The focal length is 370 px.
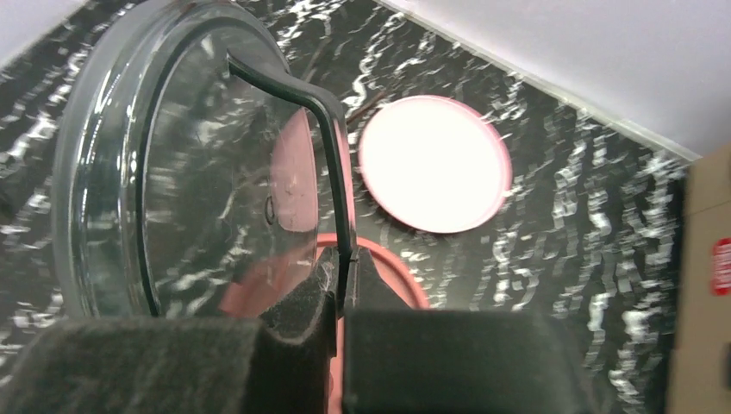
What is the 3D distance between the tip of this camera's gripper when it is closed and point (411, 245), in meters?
0.327

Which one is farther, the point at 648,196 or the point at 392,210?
the point at 648,196

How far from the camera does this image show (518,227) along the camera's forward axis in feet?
1.648

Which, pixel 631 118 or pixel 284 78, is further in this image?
pixel 631 118

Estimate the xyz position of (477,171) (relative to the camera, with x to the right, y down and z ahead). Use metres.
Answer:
(0.153, -0.054, 0.510)

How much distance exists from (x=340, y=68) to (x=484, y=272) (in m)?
0.351

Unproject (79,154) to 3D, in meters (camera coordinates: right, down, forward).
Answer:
(-0.058, -0.011, 0.075)

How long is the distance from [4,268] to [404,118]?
0.489 m

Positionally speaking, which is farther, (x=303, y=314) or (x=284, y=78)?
(x=284, y=78)

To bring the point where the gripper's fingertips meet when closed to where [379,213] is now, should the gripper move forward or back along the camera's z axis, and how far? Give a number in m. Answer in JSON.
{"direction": "forward", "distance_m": 0.329}

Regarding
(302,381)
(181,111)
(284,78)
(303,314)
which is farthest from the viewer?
(284,78)

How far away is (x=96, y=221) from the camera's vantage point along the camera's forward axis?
0.077 metres

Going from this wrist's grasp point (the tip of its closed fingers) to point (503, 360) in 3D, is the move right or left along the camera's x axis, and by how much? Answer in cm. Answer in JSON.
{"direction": "right", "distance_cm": 1.9}

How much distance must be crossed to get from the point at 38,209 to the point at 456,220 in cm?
48.4

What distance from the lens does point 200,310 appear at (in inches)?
4.28

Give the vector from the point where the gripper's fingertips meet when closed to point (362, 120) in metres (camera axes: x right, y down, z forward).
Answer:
(0.003, -0.144, 0.374)

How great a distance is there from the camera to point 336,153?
12.1cm

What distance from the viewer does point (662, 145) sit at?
0.596m

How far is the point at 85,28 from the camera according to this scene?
1.661ft

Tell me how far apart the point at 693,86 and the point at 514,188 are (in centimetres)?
28.9

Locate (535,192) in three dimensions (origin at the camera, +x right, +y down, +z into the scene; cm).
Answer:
(23.9, -2.6, 52.6)

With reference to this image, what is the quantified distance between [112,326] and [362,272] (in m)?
0.081

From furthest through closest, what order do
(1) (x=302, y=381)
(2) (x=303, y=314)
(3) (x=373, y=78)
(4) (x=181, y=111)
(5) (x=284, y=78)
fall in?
(3) (x=373, y=78)
(5) (x=284, y=78)
(4) (x=181, y=111)
(2) (x=303, y=314)
(1) (x=302, y=381)

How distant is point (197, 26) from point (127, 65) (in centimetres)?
2.6

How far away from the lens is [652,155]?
23.07 inches

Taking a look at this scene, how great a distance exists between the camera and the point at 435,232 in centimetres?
48.1

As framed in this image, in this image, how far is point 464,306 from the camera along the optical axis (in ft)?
1.482
